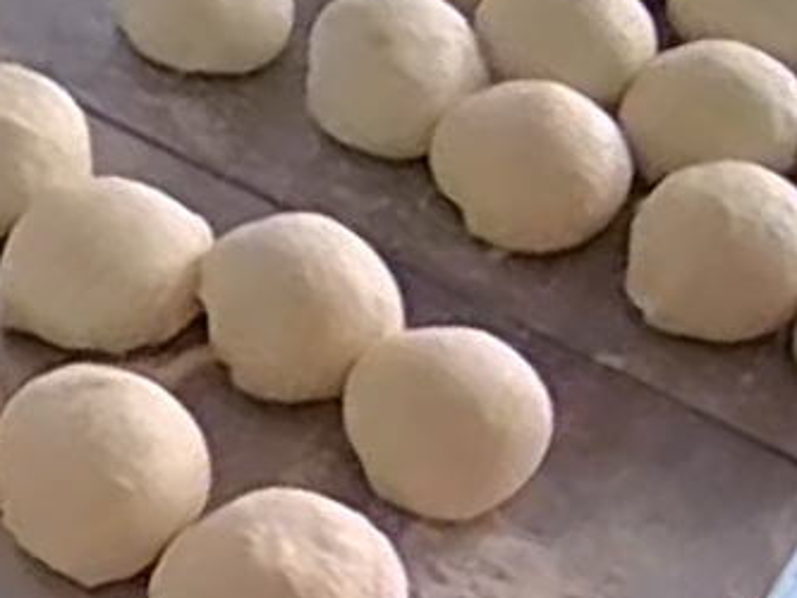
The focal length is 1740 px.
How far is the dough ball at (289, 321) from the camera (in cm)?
56.2
